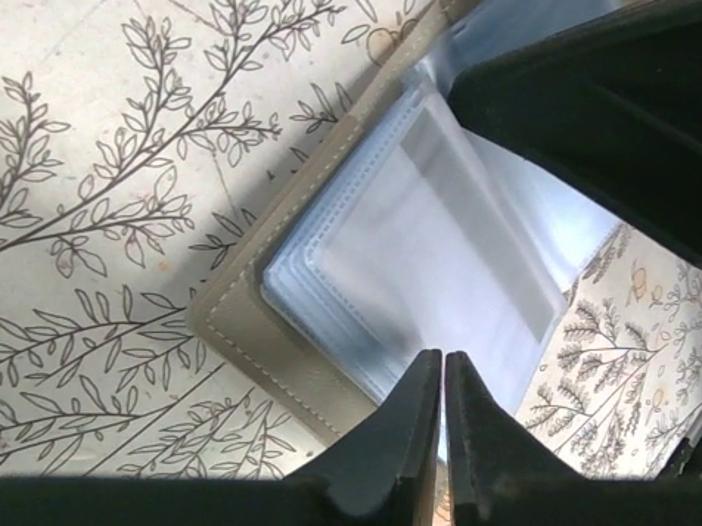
the whitish credit card located at (435, 239) further than 200 mm from cam No.
Find the difference in distance from the camera, the point at (80, 436) versus the point at (419, 479). (in millimetres) About 54 mm.
What's the camera's distance to the point at (578, 52) in millimetres? About 138 mm.
I need the actual distance from the whitish credit card located at (435, 239) to the point at (623, 374), not the on-screen one. (in millimetres) About 144 mm.
